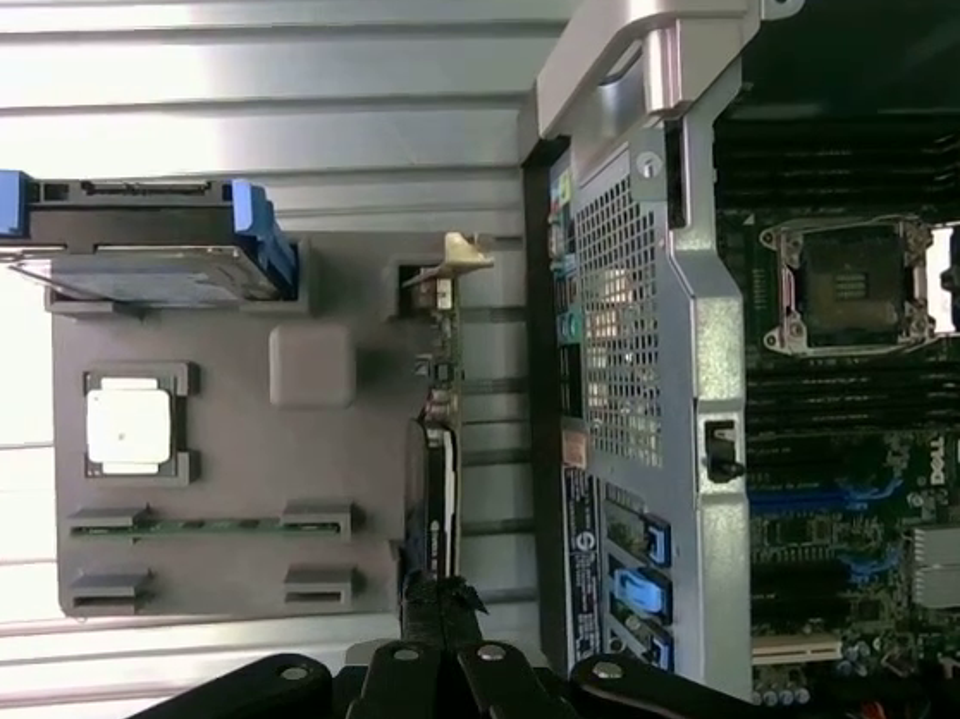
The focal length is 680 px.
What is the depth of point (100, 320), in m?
0.360
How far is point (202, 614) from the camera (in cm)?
37.2
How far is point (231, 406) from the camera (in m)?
0.366
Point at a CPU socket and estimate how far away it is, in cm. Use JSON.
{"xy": [850, 284], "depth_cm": 36.6}
